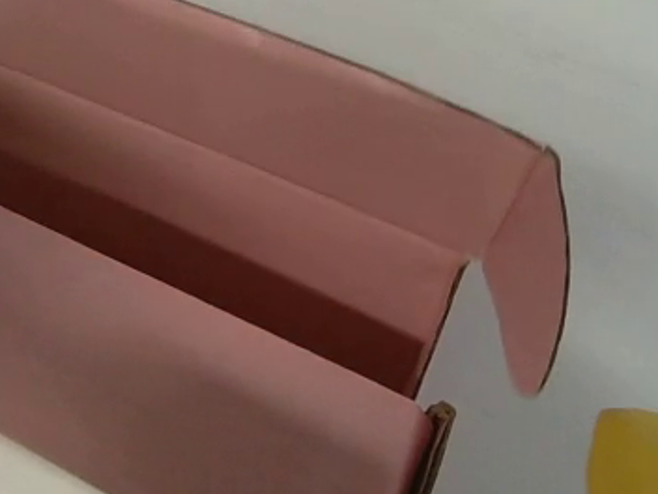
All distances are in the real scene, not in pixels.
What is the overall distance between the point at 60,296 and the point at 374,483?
0.07m

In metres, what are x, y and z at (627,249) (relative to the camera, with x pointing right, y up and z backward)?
(0.102, 0.000, -0.261)

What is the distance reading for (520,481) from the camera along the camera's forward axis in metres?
0.23

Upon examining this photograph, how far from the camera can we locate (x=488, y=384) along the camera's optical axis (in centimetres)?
24.0

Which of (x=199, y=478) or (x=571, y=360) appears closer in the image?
(x=199, y=478)

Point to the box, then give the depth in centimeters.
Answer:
[81, 347], 13.8 centimeters

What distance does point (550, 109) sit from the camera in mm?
282

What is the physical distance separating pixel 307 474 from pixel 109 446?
0.04 metres

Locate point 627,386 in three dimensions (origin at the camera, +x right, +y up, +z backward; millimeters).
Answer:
(93, -43, -242)

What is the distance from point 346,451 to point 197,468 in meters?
0.03

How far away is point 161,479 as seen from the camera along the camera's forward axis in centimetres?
12.9

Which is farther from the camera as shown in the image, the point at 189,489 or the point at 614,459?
the point at 189,489

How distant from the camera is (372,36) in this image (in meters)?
0.29

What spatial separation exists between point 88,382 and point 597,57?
24.1 cm

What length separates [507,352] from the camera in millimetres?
219

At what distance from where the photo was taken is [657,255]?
0.26 metres

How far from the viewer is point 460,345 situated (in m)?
0.24
